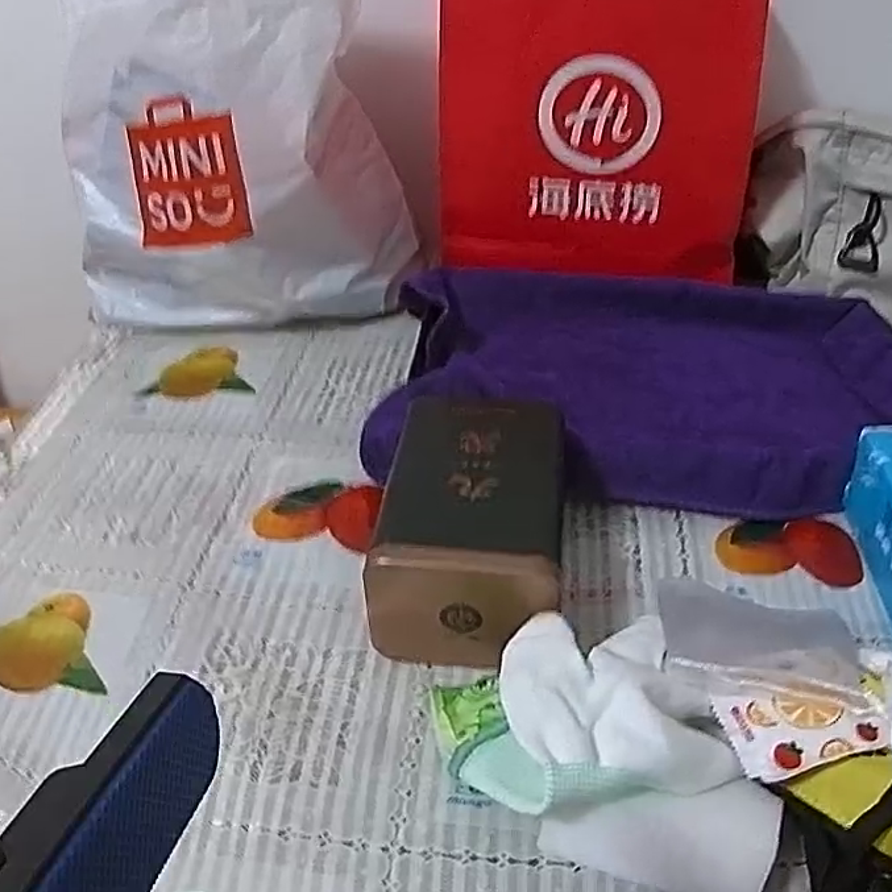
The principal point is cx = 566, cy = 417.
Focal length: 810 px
**Estimate the offset from the camera to the small yellow pouch in cm, expressed along x right, y down, z forward.**
(10.8, 12.5, 25.6)

**how far is the fruit-print packet from the camera along each axis (x right, y down, z forward)? give three numbers in cm.**
(8.5, 10.1, 27.9)

